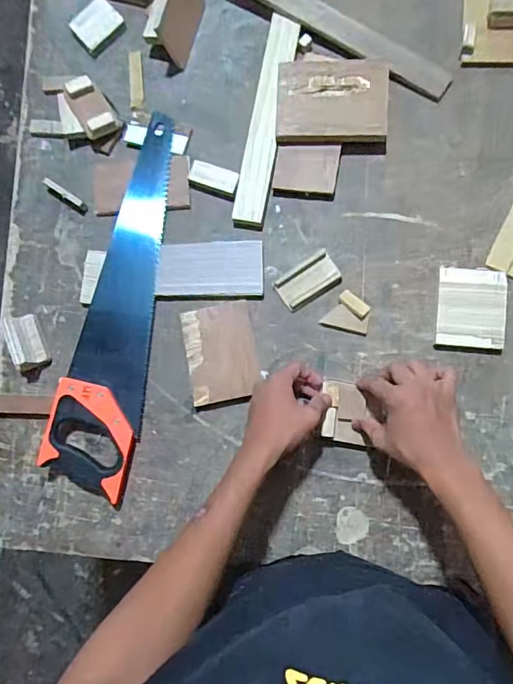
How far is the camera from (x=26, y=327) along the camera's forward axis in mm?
657

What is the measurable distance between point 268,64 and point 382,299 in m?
0.368

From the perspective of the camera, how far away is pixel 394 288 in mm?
648

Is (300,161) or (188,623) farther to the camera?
(300,161)

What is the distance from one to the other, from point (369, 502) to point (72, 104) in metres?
0.682

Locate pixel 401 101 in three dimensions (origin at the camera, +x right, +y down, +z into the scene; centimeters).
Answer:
(19.9, -33.0, 67.2)

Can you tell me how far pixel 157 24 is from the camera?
2.138 ft

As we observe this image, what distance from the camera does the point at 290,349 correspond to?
649 millimetres

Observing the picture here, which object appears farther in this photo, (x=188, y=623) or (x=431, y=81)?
(x=431, y=81)

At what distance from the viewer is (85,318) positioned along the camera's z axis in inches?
26.07

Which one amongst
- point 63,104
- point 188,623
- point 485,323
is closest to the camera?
point 188,623

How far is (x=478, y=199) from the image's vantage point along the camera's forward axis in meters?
0.656

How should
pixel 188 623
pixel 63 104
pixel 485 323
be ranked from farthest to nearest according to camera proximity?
pixel 63 104
pixel 485 323
pixel 188 623

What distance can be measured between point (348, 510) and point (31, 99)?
2.462ft

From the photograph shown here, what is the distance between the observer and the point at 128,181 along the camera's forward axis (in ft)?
2.241

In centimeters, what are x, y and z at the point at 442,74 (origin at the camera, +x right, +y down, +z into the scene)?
(25.5, -36.7, 67.2)

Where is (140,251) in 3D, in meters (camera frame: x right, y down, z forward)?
(-0.162, -0.125, 0.664)

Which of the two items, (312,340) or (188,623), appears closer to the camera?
(188,623)

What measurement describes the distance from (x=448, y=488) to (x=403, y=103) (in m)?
0.515

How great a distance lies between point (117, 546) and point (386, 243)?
55.3cm

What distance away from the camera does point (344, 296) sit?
641 millimetres

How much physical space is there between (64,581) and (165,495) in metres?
1.157

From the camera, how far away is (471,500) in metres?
0.445
